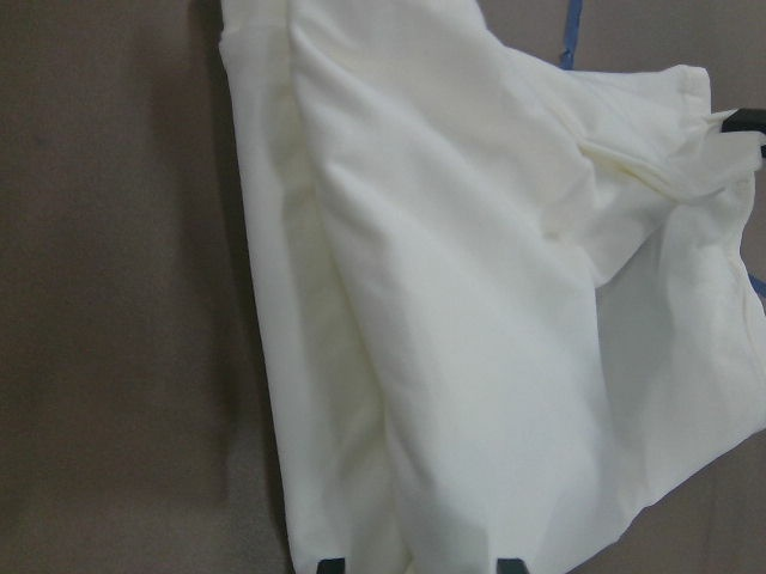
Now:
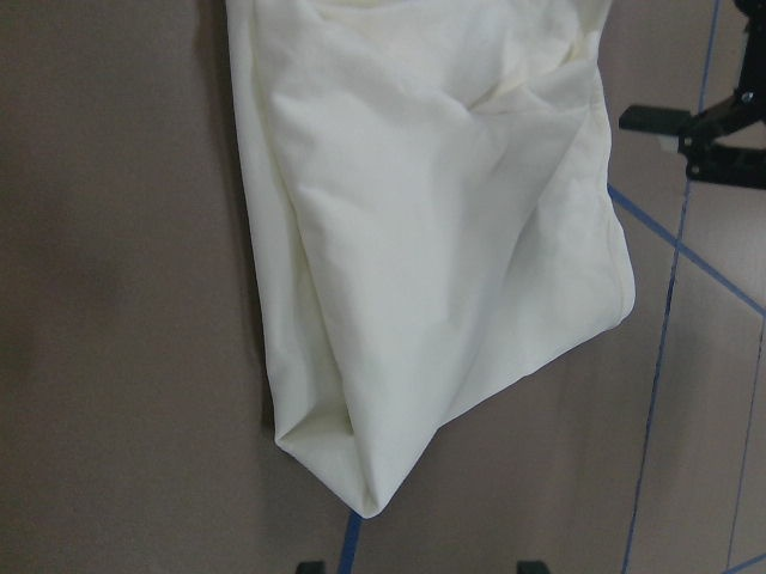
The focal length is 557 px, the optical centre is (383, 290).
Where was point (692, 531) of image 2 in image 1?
out of view
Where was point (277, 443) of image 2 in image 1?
out of view
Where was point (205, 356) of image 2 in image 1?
out of view
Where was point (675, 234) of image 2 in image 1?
out of view
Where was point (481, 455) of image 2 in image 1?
out of view
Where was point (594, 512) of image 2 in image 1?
out of view
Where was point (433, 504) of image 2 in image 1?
out of view
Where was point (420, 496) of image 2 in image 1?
out of view
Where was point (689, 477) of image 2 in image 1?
out of view
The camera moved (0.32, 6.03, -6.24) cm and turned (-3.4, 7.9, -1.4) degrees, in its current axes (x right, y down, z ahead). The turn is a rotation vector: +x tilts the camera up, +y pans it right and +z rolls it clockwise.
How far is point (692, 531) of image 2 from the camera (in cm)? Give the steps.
In image 1: out of view, so can't triangulate
Estimated depth ≈ 70.2 cm
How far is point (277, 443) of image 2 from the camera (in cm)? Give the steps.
In image 1: out of view, so can't triangulate
Estimated depth ≈ 26.6 cm
